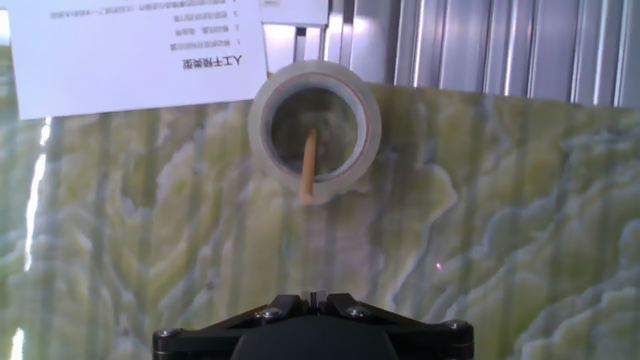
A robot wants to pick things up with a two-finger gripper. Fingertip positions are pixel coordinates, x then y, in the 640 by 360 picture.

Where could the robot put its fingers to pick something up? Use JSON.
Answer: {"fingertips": [[280, 165], [336, 181]]}

